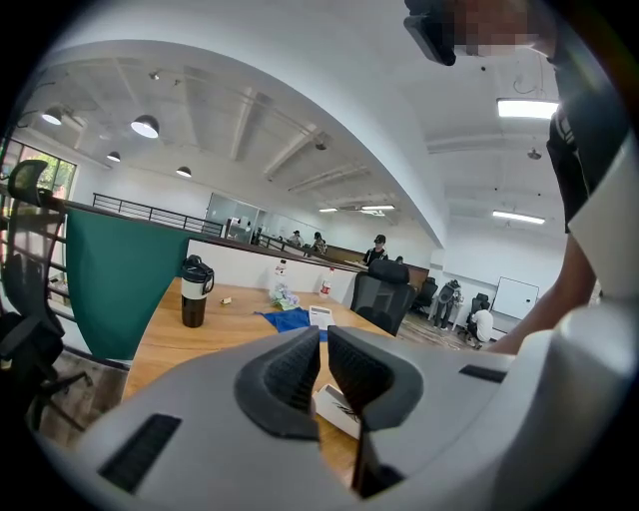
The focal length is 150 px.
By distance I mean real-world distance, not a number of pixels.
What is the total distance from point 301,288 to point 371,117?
6.009 ft

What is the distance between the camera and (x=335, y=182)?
4381mm

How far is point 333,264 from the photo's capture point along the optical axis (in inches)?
46.67

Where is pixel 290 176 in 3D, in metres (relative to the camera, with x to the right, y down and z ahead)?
(-0.995, -2.697, 4.862)

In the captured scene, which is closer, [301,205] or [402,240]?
[402,240]

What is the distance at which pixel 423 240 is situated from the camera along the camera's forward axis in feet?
13.527

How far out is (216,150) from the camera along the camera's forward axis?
3.716m

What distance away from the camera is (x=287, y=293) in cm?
71.3

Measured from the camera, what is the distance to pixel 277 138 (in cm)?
318.9

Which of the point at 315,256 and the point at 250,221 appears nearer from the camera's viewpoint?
the point at 315,256

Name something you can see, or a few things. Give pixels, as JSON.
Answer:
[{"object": "dark green partition", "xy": [121, 288]}, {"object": "dark railing", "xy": [150, 213]}, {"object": "whiteboard", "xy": [515, 296]}]

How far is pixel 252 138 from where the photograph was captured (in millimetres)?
3269

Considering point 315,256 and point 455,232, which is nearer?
point 315,256

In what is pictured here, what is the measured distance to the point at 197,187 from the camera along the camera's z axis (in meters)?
4.004

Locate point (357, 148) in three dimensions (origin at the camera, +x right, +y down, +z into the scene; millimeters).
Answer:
(376, -1009, 1246)

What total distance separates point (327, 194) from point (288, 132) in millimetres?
2684

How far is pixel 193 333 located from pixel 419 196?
9.392ft

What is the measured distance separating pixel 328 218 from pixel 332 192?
3.166 feet
